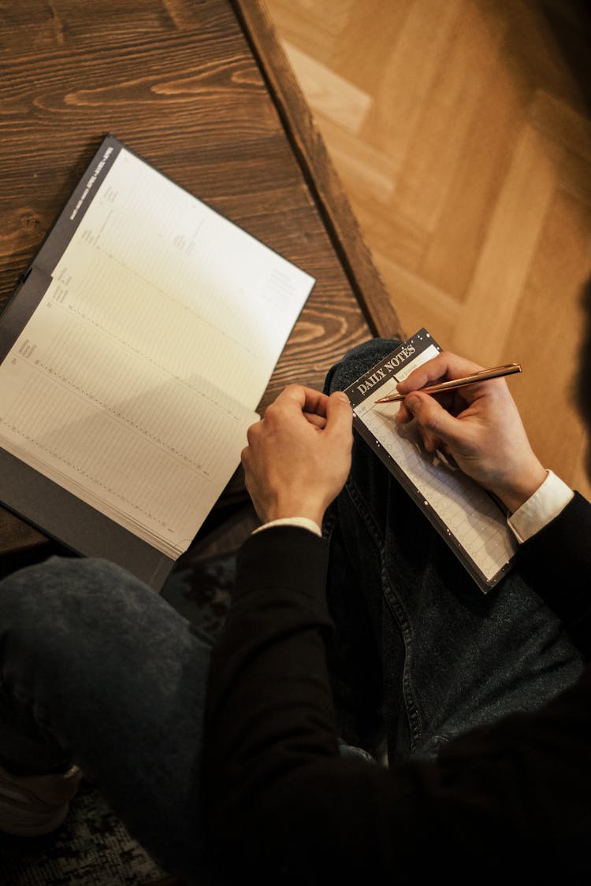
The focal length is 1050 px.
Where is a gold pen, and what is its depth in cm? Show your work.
Pixel: (457, 381)
Opposite edges: (377, 402), (519, 367)
Size in the image = √((519 - 377)² + (402 - 367)²) = 146 px
Physical size ≈ 10.9 cm
Depth = focal length · physical size / size in the image = 1050 · 10.9 / 146 = 78.4 cm
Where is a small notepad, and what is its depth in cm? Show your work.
Pixel: (432, 470)
Opposite edges: (371, 368), (499, 580)
Size in the image = √((499 - 371)² + (580 - 368)²) = 248 px
Physical size ≈ 19.1 cm
Depth = focal length · physical size / size in the image = 1050 · 19.1 / 248 = 80.9 cm
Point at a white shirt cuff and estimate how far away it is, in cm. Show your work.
Pixel: (540, 508)
Opposite edges: (514, 534), (563, 483)
Size in the image = √((563 - 514)² + (534 - 483)²) = 71 px
Physical size ≈ 5.4 cm
Depth = focal length · physical size / size in the image = 1050 · 5.4 / 71 = 79.9 cm
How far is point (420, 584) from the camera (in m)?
0.802
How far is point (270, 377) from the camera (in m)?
0.883
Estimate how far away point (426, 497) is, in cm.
80.5
